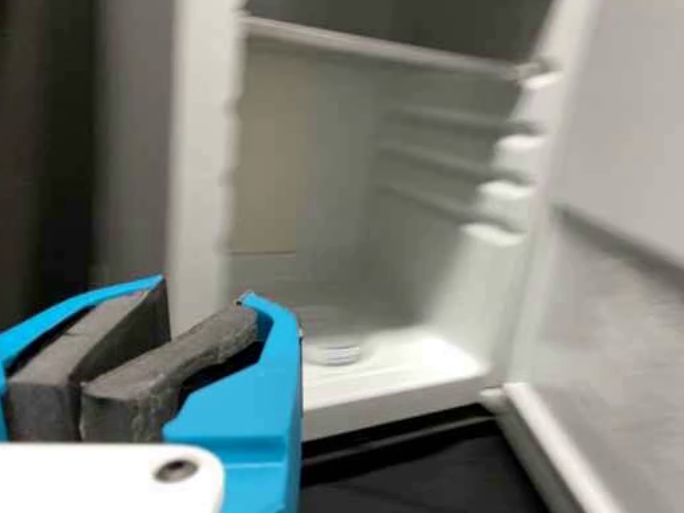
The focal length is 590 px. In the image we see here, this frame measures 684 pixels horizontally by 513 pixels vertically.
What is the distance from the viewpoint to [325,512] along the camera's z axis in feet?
1.434

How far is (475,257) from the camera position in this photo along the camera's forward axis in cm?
41.3

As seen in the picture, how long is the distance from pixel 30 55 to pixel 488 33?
377 millimetres

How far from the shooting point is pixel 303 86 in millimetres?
352

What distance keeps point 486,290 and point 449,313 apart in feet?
0.103

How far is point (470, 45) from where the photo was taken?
373 millimetres

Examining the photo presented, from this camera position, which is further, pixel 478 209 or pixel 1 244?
pixel 1 244

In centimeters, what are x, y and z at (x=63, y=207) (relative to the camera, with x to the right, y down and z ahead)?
(-25.4, -4.5, 55.0)

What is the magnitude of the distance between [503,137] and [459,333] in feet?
0.467

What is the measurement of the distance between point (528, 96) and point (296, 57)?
156 millimetres

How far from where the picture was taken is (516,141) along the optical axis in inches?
15.60

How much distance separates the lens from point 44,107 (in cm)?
52.1

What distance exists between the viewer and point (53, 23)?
19.83 inches

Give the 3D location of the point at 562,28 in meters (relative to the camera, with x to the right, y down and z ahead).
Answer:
(0.142, -0.147, 0.381)

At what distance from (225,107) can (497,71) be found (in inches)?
7.11

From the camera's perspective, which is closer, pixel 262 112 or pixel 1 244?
pixel 262 112

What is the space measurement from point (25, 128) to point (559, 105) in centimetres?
43.6

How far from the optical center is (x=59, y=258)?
56.3 centimetres

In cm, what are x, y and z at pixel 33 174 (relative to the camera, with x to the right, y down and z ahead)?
(-27.5, -7.3, 53.9)

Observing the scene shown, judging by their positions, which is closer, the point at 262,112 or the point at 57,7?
the point at 262,112

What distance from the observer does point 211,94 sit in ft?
0.971
